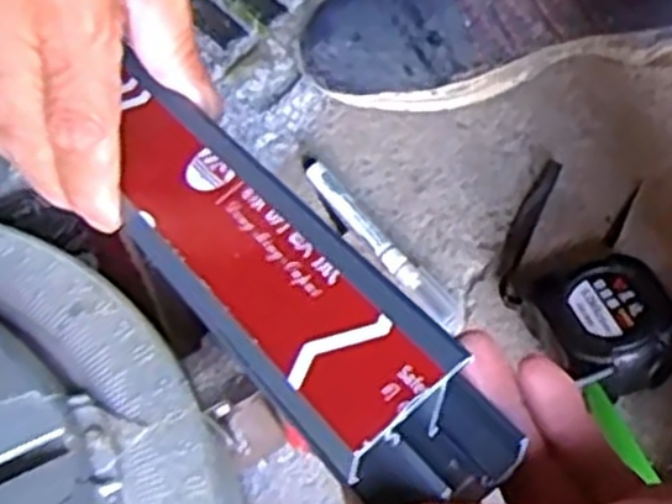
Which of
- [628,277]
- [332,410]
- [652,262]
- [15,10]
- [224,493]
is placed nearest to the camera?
[332,410]

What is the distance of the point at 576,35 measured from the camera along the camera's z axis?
56.8 cm

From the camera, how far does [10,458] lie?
14.95 inches

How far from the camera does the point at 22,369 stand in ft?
1.293

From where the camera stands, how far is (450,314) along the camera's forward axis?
51.2 centimetres

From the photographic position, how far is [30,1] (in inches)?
12.63

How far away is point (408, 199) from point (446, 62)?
82 mm

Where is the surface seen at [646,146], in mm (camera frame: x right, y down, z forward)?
(180, -61, 556)

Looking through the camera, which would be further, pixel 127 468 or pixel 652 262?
pixel 652 262

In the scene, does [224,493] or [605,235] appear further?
[605,235]

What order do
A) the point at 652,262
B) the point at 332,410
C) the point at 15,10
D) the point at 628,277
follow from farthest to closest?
the point at 652,262 > the point at 628,277 > the point at 15,10 > the point at 332,410

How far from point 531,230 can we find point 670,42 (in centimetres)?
14.9

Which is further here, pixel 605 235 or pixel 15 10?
pixel 605 235

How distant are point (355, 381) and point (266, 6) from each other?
41.7 centimetres

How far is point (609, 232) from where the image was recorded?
0.527m

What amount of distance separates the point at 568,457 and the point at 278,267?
4.32 inches

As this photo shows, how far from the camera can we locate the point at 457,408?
28.3cm

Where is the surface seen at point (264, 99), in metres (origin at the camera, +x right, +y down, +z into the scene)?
(-0.043, -0.093, 0.605)

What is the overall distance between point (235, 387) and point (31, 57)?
0.142 metres

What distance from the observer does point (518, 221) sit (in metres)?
0.537

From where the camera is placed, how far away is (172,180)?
356mm

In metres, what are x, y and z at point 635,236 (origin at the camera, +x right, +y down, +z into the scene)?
(0.165, -0.009, 0.525)

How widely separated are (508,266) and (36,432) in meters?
0.262
